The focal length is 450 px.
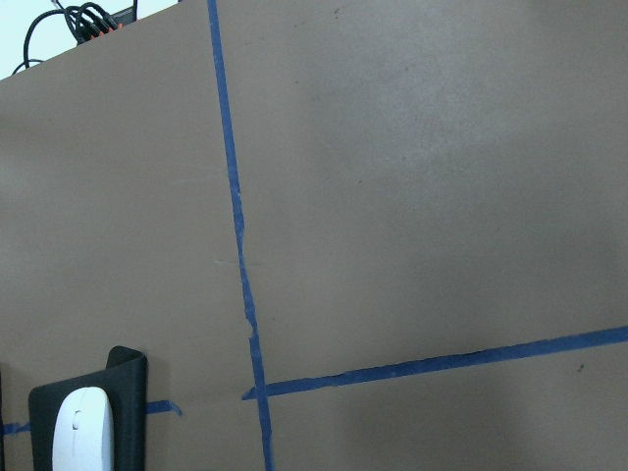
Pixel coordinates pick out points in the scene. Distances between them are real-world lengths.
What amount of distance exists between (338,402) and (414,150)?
0.214 m

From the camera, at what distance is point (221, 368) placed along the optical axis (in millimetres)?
397

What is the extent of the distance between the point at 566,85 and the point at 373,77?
0.153 m

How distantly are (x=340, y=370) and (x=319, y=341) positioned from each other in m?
0.028

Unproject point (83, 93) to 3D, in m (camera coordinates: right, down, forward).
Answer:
(-0.256, -0.155, 0.502)

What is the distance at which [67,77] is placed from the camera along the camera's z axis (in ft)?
1.685

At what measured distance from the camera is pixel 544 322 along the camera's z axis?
1.072 ft

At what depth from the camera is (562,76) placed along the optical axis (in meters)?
0.351

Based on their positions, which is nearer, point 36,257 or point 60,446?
point 60,446

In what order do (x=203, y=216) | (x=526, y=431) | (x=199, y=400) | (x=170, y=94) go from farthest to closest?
(x=170, y=94) > (x=203, y=216) > (x=199, y=400) > (x=526, y=431)

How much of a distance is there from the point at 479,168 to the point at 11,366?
49.7 centimetres

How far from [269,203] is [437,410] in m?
0.219

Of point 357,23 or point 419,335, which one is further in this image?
point 357,23

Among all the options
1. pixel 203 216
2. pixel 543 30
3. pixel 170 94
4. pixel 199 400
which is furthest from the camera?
pixel 170 94

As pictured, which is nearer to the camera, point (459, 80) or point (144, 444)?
point (459, 80)

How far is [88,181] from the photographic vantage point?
0.479 meters

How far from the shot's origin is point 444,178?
1.199ft

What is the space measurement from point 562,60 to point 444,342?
23.8 cm

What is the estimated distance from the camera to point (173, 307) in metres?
0.422

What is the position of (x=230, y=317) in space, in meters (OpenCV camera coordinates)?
(-0.076, 0.074, 0.403)

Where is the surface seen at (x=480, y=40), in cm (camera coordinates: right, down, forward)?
(13.7, -16.0, 37.5)

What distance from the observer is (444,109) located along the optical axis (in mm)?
375

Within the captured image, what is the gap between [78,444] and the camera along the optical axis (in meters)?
0.397
